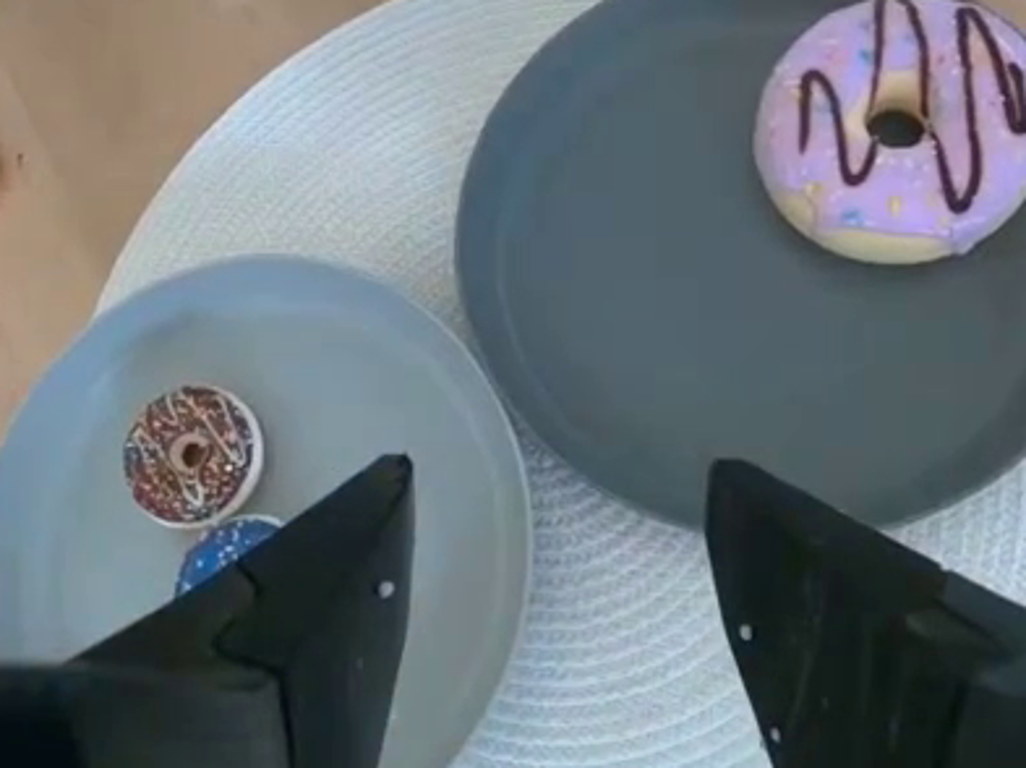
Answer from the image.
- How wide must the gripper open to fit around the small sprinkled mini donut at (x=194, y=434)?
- 4.8 cm
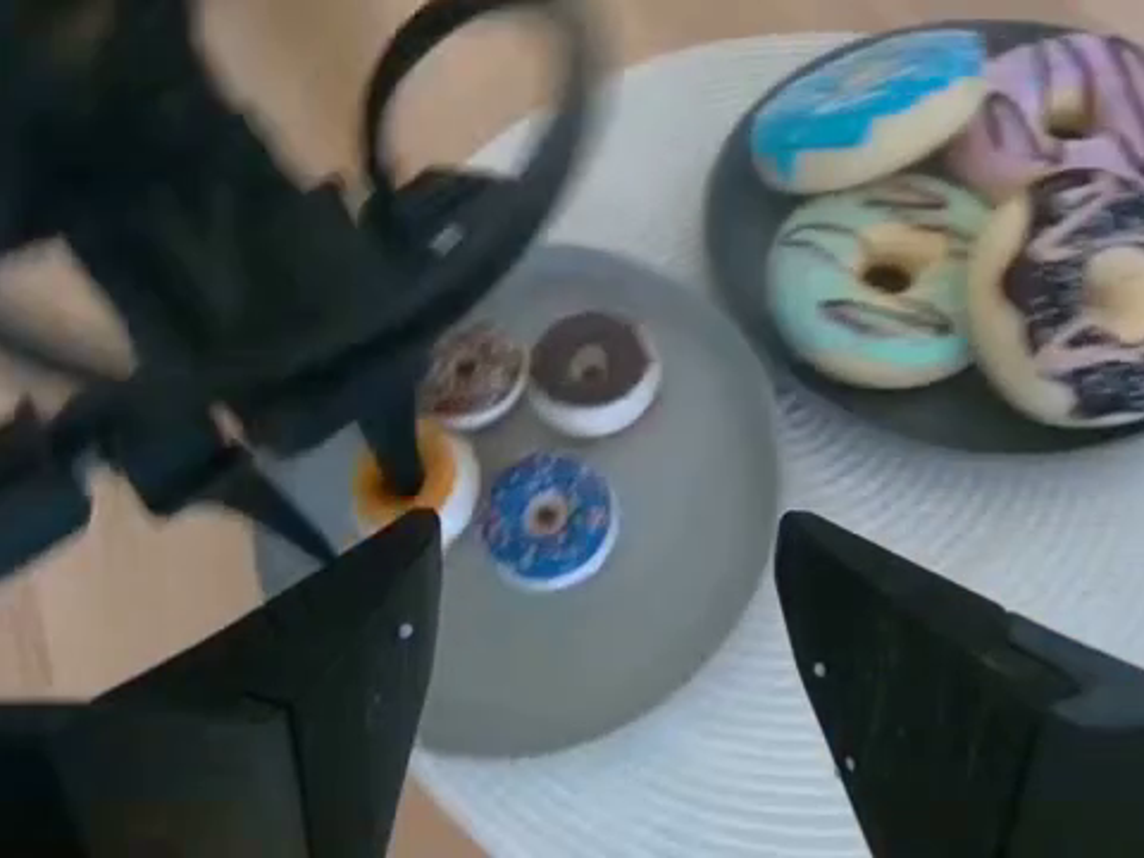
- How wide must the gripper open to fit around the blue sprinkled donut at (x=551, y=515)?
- 4.5 cm
